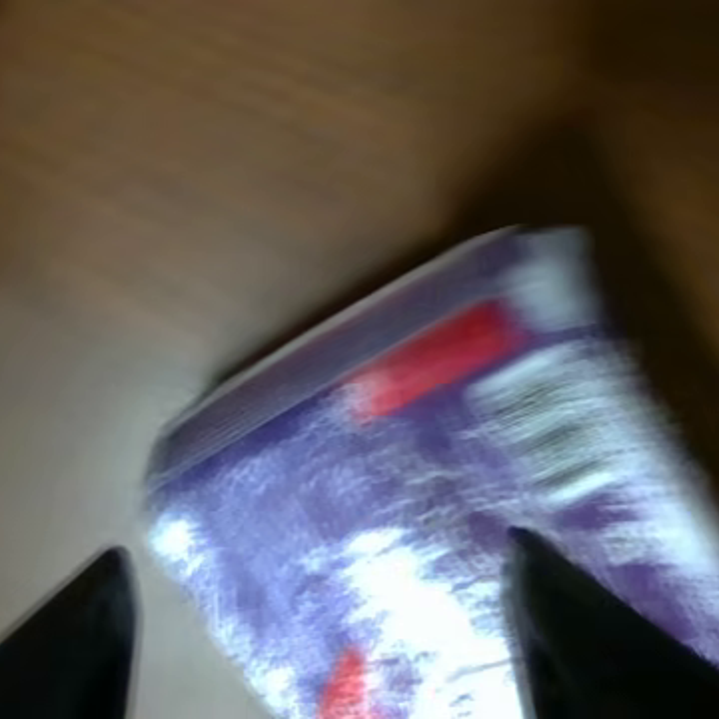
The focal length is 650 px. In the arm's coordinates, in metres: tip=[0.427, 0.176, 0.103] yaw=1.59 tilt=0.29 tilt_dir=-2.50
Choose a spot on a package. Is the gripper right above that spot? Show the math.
Package: pixel (452, 420)
Going straight down, the gripper lands at: (344, 463)
Gap right in the image ≈ 0.023 m
Gap up in the image ≈ 0.012 m
Image right, in the arm's axes = (cos(yaw), sin(yaw)) = (cos(1.59), sin(1.59)) = (-0.019, 1.000)
Image up, in the arm's axes = (-sin(yaw), cos(yaw)) = (-1.000, -0.019)
Move = gap right × image right + gap up × image up = 0.023 × (-0.019, 1.000) + 0.012 × (-1.000, -0.019) = (-0.012, 0.023) m
Target = tip + move = (0.427, 0.176) + (-0.012, 0.023) = (0.415, 0.199) m
Distance to move = √((-0.012)² + 0.023²) = 0.026 m
Lined up (within 0.02 m)? 0.026 ≥ 0.02, so no
